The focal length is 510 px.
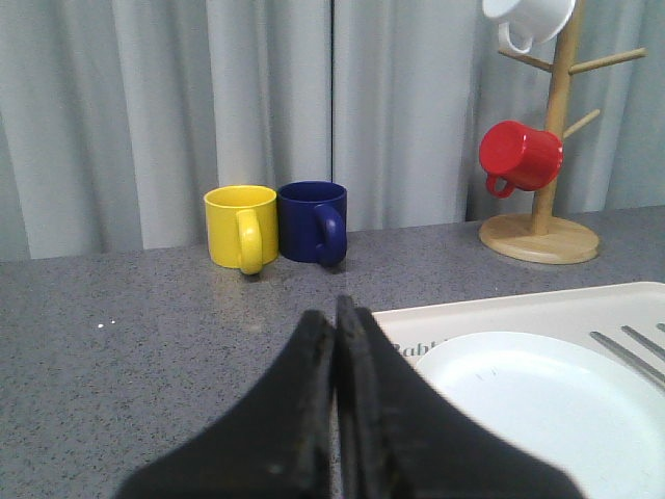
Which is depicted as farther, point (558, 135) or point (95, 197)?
point (95, 197)

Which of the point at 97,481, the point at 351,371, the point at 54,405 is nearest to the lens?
the point at 351,371

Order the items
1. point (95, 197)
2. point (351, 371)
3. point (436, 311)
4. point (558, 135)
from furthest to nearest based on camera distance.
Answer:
point (95, 197) → point (558, 135) → point (436, 311) → point (351, 371)

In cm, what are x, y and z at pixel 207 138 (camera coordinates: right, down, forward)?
(-16.6, -11.5, 67.2)

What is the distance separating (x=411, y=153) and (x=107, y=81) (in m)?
0.40

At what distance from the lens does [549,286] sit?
571mm

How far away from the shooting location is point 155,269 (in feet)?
2.05

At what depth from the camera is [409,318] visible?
50.4cm

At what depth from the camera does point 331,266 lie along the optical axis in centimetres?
62.6

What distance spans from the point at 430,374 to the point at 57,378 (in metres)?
0.31

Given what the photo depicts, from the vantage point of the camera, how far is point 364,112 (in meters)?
0.68

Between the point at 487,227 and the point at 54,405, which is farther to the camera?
the point at 487,227

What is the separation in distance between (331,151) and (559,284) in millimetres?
326

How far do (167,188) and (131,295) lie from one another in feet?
0.53

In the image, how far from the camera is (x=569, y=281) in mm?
581

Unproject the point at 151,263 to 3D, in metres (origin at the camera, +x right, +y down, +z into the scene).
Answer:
(-0.228, 0.046, 0.641)

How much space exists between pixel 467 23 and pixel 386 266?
323 mm

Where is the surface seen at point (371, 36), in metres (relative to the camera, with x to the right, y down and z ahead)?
(0.048, -0.238, 0.643)

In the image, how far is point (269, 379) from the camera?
8.6 centimetres

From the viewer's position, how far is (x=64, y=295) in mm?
565

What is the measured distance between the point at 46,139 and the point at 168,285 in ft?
0.77

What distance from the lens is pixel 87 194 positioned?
66.8 cm

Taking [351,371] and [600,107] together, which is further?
[600,107]
